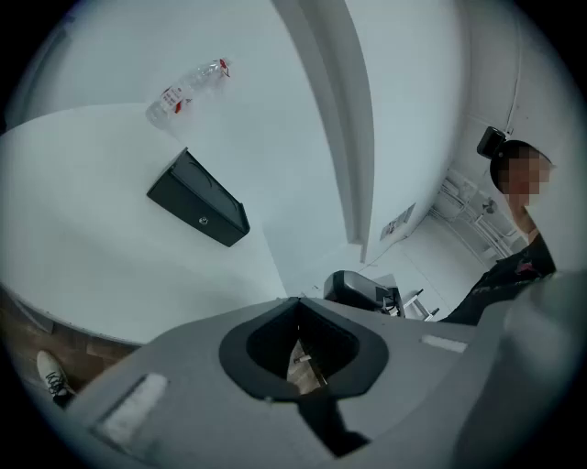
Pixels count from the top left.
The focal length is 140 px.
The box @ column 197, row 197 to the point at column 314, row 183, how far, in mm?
approx 650 mm

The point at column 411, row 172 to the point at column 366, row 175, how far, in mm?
approx 471 mm

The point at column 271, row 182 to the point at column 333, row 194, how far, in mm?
approx 437 mm

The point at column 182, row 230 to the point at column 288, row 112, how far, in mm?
approx 571 mm

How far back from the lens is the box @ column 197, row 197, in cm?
About 23.6 cm.

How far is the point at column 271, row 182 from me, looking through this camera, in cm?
66.5 cm, roughly.

